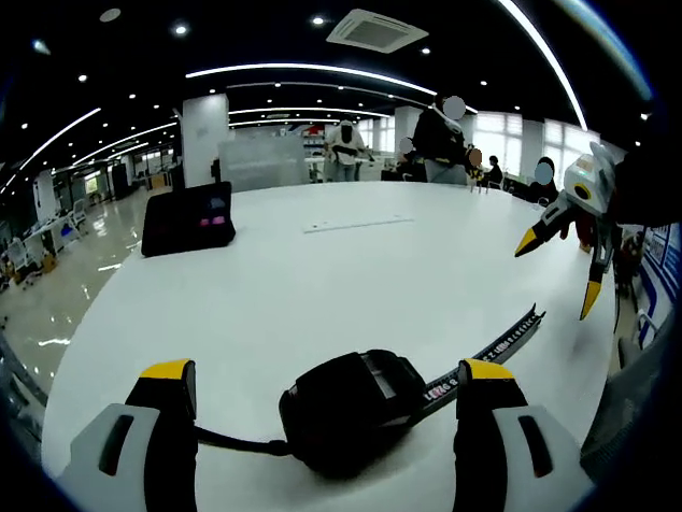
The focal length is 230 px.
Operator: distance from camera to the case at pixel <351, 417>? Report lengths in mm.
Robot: About 82 mm.
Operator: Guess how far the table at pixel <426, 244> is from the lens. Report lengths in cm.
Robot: I'd say 45.6 cm.
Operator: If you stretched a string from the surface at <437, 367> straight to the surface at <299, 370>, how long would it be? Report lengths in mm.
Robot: My estimate is 133 mm.
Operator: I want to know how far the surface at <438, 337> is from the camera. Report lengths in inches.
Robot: It's roughly 8.9 in from the lens.
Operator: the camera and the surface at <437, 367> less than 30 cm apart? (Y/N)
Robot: Y.
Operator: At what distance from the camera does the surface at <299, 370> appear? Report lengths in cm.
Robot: Around 18.8 cm.
